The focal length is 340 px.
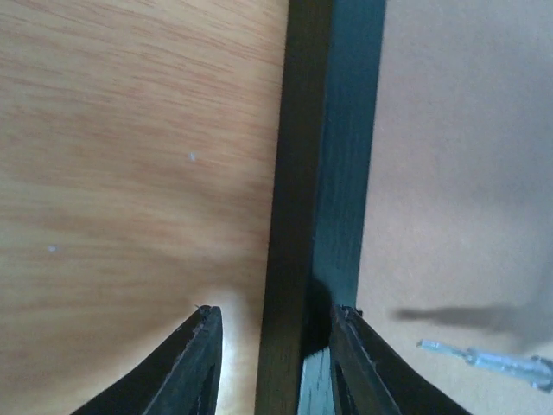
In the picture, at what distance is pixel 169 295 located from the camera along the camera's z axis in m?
0.101

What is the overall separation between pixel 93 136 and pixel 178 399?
6.6 centimetres

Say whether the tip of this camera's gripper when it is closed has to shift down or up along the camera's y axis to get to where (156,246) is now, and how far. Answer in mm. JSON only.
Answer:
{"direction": "up", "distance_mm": 22}

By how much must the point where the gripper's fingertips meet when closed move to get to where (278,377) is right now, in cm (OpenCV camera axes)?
(0.1, 2.2, 1.3)

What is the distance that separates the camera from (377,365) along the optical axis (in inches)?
2.42

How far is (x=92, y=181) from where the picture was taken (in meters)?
0.088

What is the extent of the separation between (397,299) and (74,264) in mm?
120

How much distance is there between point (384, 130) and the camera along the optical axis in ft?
0.427

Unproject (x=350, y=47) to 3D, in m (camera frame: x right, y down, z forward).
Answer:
(0.023, -0.048, 0.102)

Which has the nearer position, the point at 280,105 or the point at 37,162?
the point at 37,162

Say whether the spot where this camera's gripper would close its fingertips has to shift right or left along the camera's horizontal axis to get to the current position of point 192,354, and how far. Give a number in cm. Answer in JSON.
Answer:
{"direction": "left", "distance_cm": 1.7}

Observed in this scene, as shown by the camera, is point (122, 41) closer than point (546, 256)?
Yes

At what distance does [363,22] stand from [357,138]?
0.036 metres

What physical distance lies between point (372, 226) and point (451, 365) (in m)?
0.092

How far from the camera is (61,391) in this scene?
0.295 ft

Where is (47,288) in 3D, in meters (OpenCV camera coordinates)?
(-0.058, 0.021, 0.086)

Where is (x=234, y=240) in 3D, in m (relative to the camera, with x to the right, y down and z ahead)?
(-0.013, 0.011, 0.108)

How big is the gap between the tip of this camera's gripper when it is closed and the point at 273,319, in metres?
0.016

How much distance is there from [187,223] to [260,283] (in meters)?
0.033

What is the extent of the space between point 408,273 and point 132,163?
11.7cm

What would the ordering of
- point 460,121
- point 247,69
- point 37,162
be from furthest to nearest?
point 460,121 > point 247,69 > point 37,162

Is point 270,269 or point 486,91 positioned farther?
point 486,91

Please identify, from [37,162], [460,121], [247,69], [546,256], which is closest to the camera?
[37,162]

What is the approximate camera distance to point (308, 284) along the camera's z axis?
100 millimetres

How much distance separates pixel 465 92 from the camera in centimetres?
15.0

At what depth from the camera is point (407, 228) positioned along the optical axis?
14.1 cm

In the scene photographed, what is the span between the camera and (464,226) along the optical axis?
160mm
